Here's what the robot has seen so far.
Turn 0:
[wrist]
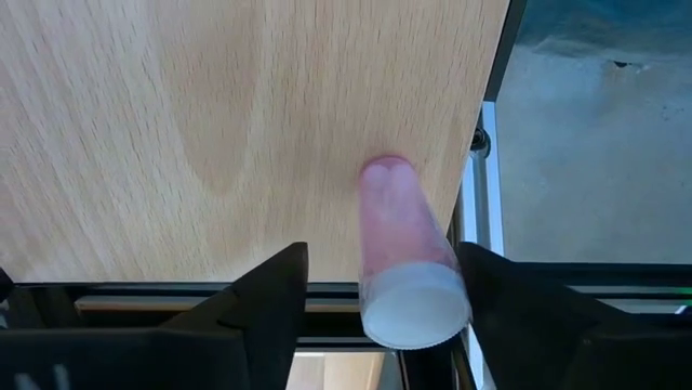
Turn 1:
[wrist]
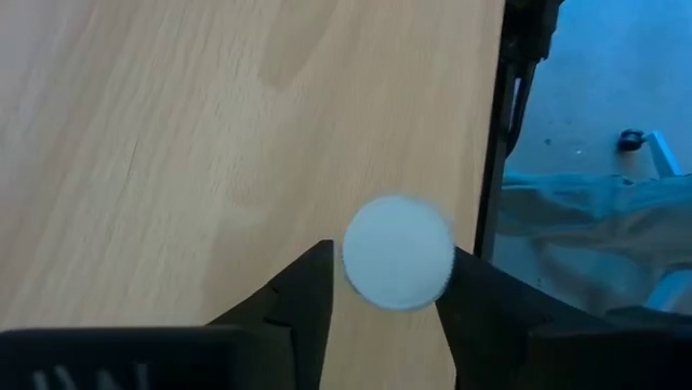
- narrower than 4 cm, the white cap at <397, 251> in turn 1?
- yes
